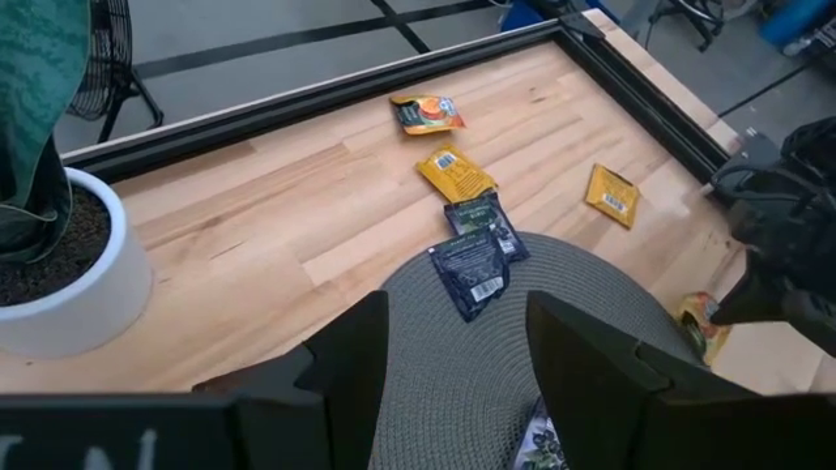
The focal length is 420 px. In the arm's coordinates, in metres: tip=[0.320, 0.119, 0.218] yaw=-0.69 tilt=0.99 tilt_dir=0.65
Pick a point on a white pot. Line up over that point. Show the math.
White pot: pixel (59, 325)
Spot straight below the gripper: (328, 446)
Offset right in the image: about -0.159 m
Offset up in the image: about 0.044 m
Image right, in the arm's axes = (cos(yaw), sin(yaw)) = (cos(-0.69), sin(-0.69)) = (0.771, -0.637)
Image up, in the arm's axes = (-sin(yaw), cos(yaw)) = (0.637, 0.771)
Move = offset right * image right + offset up * image up = -0.159 * (0.771, -0.637) + 0.044 * (0.637, 0.771) = (-0.095, 0.135) m
Goal = tip + move = (0.320, 0.119) + (-0.095, 0.135) = (0.225, 0.254) m
Distance to move = sqrt((-0.095)^2 + 0.135^2) = 0.165 m
Already lined up (within 0.02 m)? 0.165 >= 0.02, so no
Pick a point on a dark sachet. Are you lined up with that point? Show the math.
Dark sachet: pixel (468, 259)
Spot straight below the gripper: (328, 446)
Offset right in the image: about 0.101 m
Offset up in the image: about 0.153 m
Image right, in the arm's axes = (cos(yaw), sin(yaw)) = (cos(-0.69), sin(-0.69)) = (0.771, -0.637)
Image up, in the arm's axes = (-sin(yaw), cos(yaw)) = (0.637, 0.771)
Move = offset right * image right + offset up * image up = 0.101 * (0.771, -0.637) + 0.153 * (0.637, 0.771) = (0.175, 0.054) m
Goal = tip + move = (0.320, 0.119) + (0.175, 0.054) = (0.495, 0.173) m
Distance to move = sqrt(0.175^2 + 0.054^2) = 0.183 m
Lined up (within 0.02 m)? 0.183 >= 0.02, so no
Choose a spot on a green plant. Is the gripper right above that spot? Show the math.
Green plant: pixel (45, 25)
Spot straight below the gripper: (328, 446)
Offset right in the image: about -0.149 m
Offset up in the image: about 0.109 m
Image right, in the arm's axes = (cos(yaw), sin(yaw)) = (cos(-0.69), sin(-0.69)) = (0.771, -0.637)
Image up, in the arm's axes = (-sin(yaw), cos(yaw)) = (0.637, 0.771)
Move = offset right * image right + offset up * image up = -0.149 * (0.771, -0.637) + 0.109 * (0.637, 0.771) = (-0.045, 0.179) m
Goal = tip + move = (0.320, 0.119) + (-0.045, 0.179) = (0.275, 0.298) m
Distance to move = sqrt((-0.045)^2 + 0.179^2) = 0.185 m
Lined up (within 0.02 m)? 0.185 >= 0.02, so no
